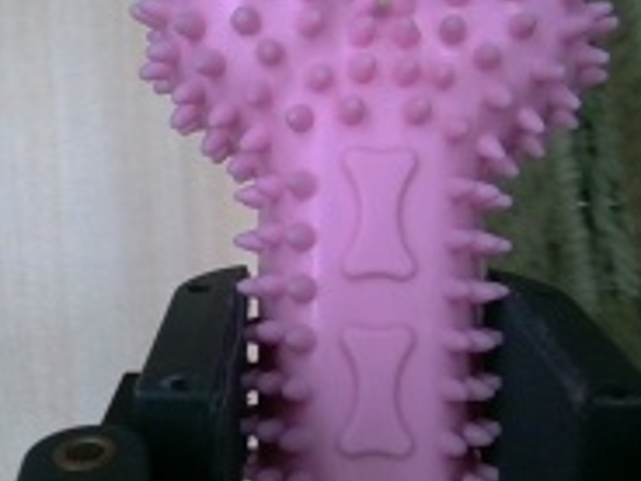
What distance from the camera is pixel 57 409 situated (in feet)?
0.772

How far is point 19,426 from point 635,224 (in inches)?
8.12

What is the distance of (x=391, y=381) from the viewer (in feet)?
0.243

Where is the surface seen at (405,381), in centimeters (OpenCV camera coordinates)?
(0.8, 1.4, 7.4)

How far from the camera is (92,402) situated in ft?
0.773

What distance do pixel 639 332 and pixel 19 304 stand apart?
0.197 m

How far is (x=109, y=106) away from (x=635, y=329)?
7.27 inches

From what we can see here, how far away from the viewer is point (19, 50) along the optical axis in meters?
0.257

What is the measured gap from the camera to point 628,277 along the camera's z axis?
9.52 inches

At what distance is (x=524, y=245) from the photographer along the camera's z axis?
24.3 centimetres

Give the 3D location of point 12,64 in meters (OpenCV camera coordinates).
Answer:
(-0.105, -0.060, 0.256)

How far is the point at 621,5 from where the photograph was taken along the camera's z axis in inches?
10.23

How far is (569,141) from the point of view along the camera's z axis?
0.822 feet

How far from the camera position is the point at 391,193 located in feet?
0.245

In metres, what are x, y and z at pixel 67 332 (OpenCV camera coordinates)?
(-0.081, 0.030, 0.240)
